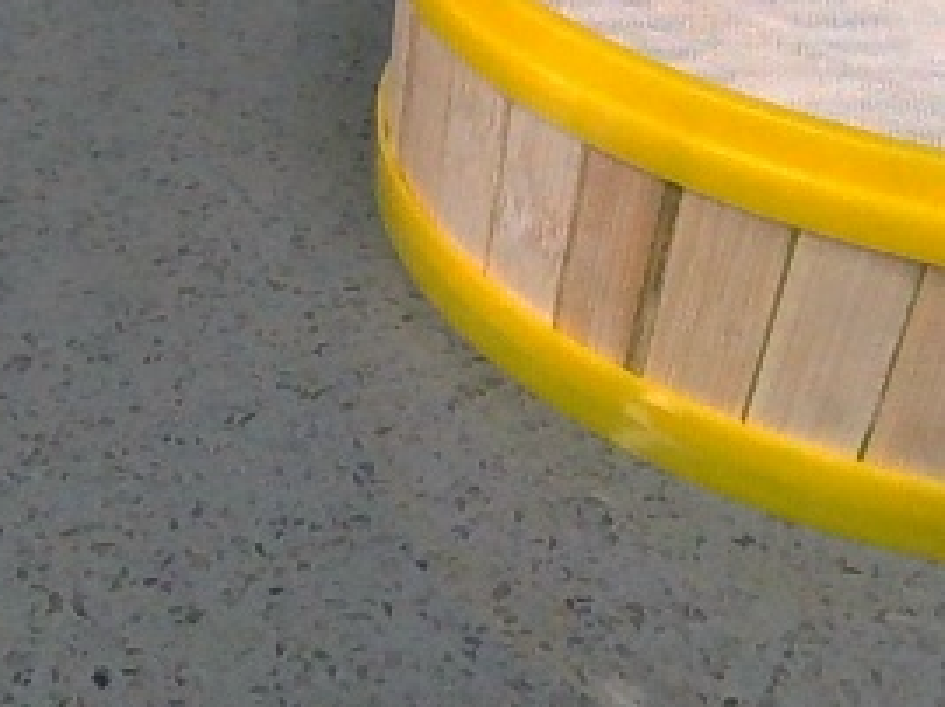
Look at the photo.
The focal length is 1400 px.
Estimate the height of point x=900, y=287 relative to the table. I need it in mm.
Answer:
46 mm
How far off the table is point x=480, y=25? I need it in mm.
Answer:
60 mm
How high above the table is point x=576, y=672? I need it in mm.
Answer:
0 mm
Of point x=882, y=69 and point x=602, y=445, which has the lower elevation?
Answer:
point x=602, y=445
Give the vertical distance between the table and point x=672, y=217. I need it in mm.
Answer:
45 mm
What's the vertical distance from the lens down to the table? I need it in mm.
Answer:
156 mm
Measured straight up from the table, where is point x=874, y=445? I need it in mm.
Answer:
18 mm
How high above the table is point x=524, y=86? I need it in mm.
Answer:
55 mm
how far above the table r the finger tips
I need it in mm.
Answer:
84 mm
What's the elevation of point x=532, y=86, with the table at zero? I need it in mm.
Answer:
56 mm
